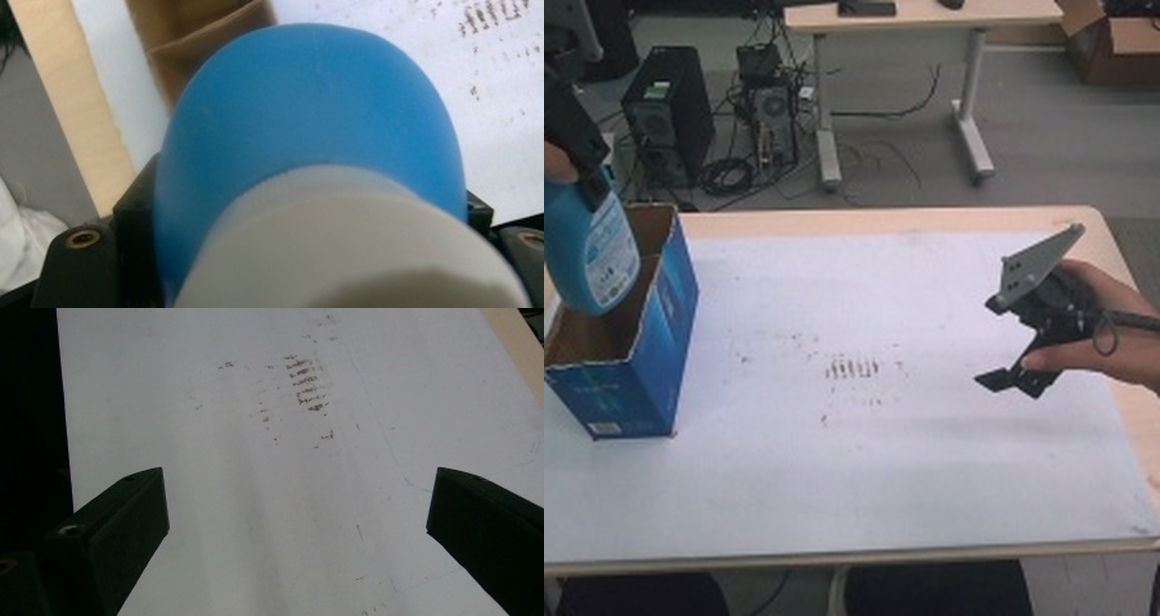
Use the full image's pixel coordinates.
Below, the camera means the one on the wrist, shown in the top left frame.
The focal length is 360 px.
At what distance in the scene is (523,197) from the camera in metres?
0.429

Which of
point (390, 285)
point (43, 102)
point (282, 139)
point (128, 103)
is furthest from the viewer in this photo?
point (43, 102)

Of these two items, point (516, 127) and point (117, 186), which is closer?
point (516, 127)

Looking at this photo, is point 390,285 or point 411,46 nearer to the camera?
point 390,285

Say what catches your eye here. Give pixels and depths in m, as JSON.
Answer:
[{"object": "bottle", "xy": [305, 128], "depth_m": 0.076}]

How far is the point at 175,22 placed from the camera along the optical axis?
1.244 feet

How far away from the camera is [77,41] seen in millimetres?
441

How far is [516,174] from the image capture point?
42.5 cm

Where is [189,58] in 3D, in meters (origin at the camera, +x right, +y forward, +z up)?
(-0.069, 0.292, 0.079)

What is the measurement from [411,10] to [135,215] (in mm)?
403

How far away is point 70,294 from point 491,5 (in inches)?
18.40

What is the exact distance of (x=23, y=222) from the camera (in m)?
1.168

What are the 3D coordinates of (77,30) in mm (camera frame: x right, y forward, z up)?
(-247, 438, 157)

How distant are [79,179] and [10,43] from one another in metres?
0.488

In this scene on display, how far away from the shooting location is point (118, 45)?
43.4 cm

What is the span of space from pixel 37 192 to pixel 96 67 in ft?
3.208

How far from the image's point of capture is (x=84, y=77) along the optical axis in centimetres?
45.0

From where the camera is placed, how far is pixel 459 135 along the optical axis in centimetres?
42.0
